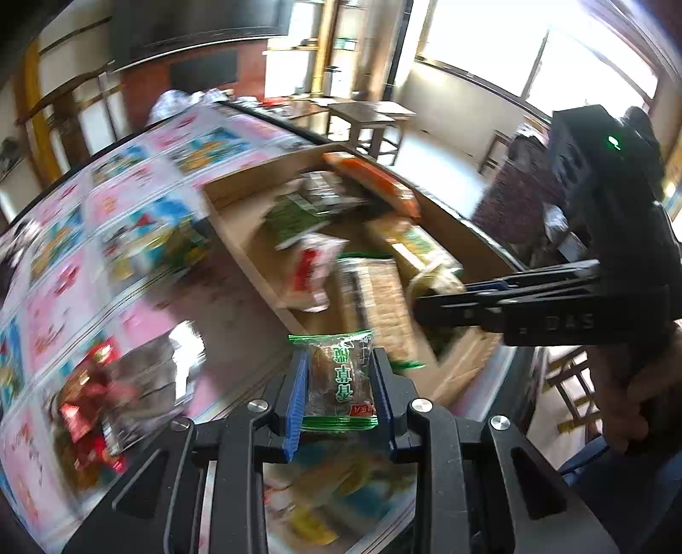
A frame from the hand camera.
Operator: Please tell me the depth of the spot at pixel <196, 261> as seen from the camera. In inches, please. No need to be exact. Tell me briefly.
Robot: Looking through the camera, the spot at pixel <196, 261> is about 8 inches away.
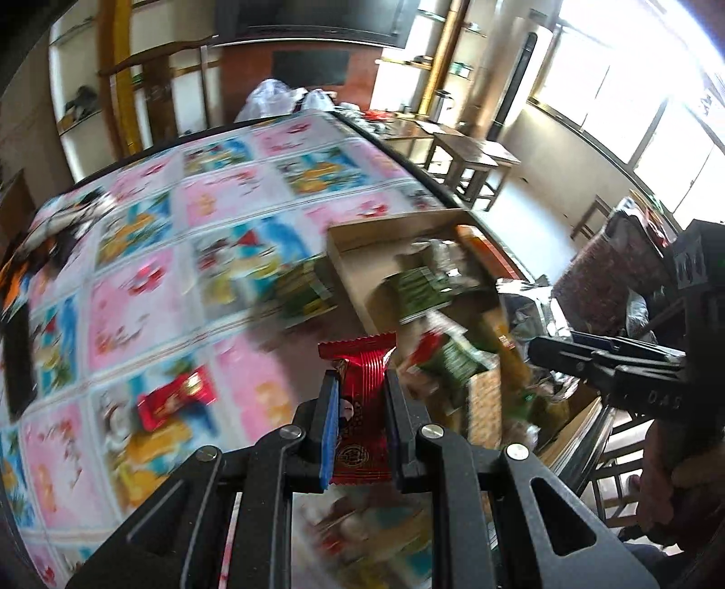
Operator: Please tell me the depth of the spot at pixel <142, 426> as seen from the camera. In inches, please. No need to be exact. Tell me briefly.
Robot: Looking through the camera, the spot at pixel <142, 426> is about 6 inches away.
